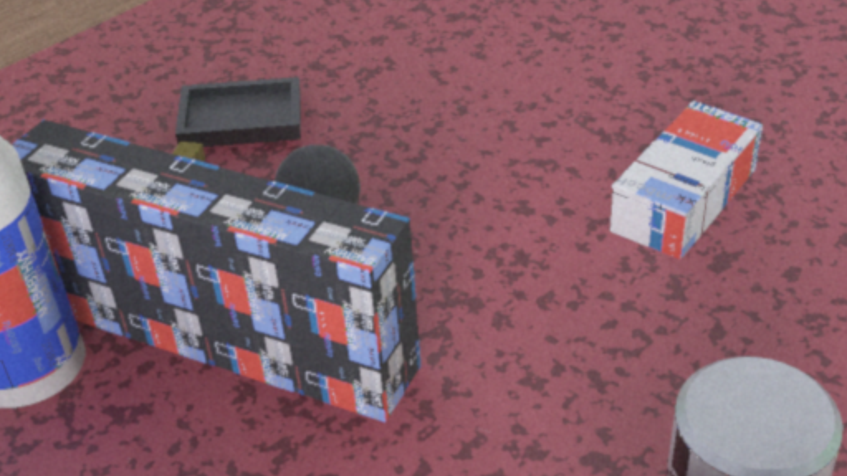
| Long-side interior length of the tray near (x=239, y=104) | 0.077 m |
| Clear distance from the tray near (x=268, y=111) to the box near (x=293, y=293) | 0.129 m |
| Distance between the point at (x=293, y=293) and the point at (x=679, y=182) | 0.273 m |
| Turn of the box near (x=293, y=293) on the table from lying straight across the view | 26 deg |
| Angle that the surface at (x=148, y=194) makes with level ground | 0 deg |
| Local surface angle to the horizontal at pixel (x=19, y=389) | 89 deg |
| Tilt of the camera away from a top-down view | 50 deg |
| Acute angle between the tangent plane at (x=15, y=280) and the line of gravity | 0 deg |
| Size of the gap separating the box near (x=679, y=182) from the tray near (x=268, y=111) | 0.244 m |
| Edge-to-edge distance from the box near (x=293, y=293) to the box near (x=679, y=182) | 0.172 m |
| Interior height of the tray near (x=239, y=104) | 0.008 m |
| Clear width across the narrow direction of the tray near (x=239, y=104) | 0.052 m |
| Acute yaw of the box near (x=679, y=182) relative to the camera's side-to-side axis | 53 deg |
